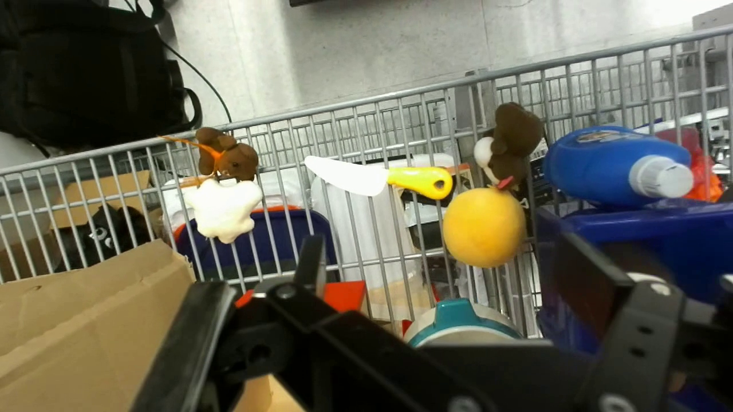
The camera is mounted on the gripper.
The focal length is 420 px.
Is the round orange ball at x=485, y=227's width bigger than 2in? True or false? True
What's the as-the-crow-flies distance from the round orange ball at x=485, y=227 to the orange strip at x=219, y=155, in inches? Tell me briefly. Best guess: 9.0in.
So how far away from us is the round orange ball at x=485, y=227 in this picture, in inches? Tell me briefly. 12.6in, roughly.
